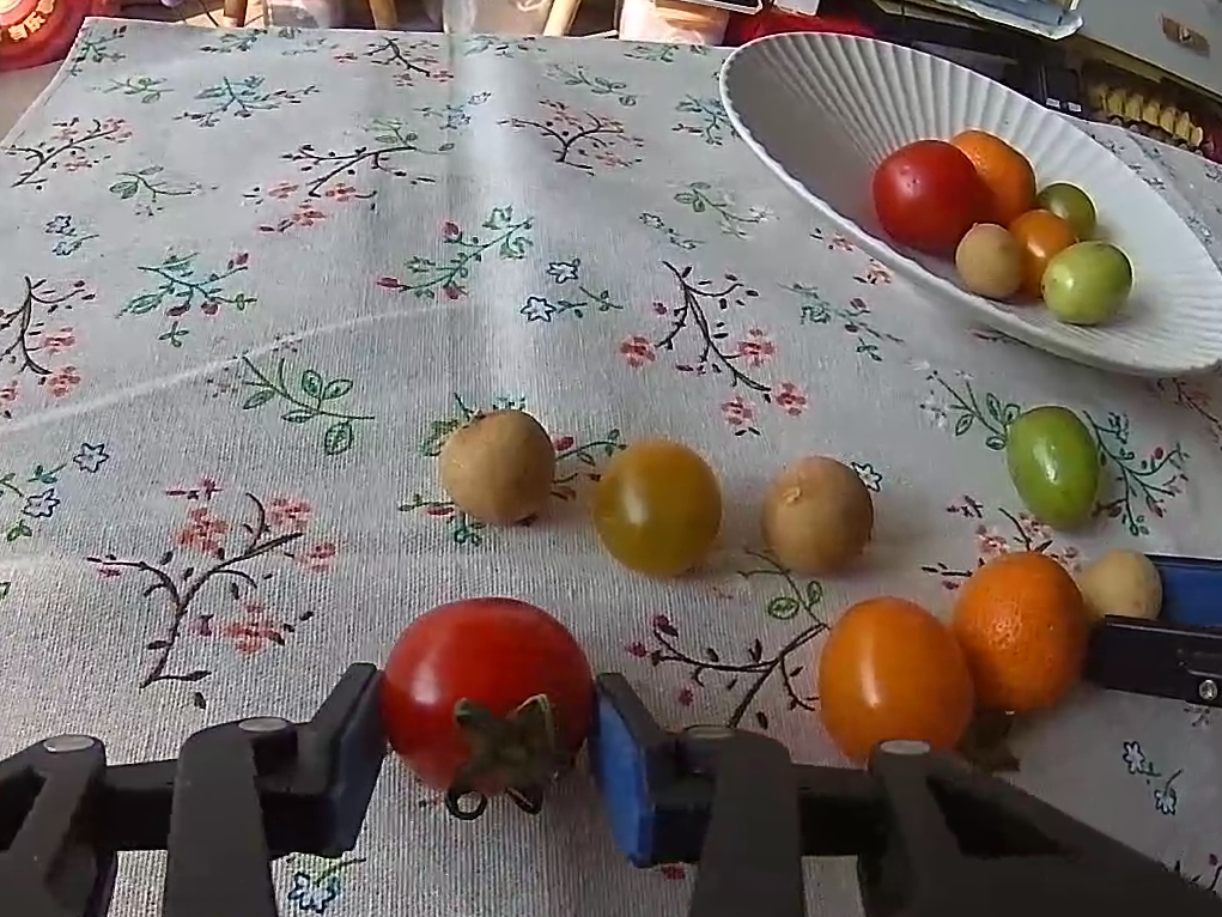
What's the actual width across the red tomato near (487,682)?
34 millimetres
The white ribbed plate vs the green fruit near (1052,456), which is nearer the lens?
the green fruit
Find which of the red tomato near (487,682) and the floral cloth near (115,478) lies farther from the camera.
the floral cloth
